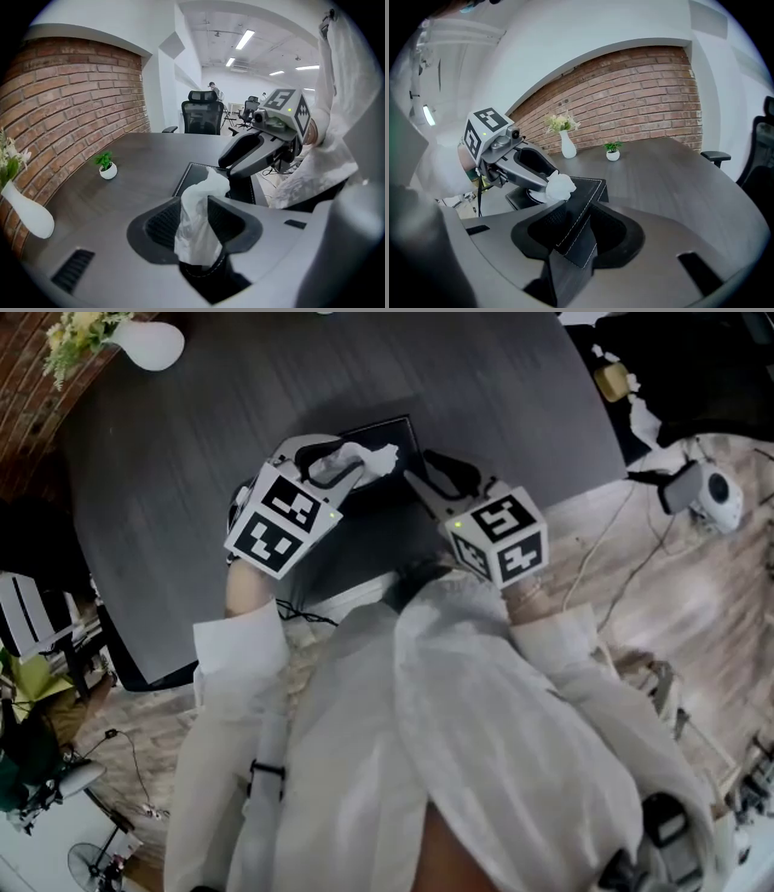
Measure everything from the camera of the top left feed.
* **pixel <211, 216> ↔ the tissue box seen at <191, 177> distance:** 7.5 centimetres
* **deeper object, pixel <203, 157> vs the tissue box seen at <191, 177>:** Pixel <203, 157>
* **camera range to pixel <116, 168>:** 27.4 centimetres
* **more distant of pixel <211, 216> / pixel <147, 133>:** Pixel <147, 133>
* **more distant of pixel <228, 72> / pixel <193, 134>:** Pixel <228, 72>
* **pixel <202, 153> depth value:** 39.2 centimetres
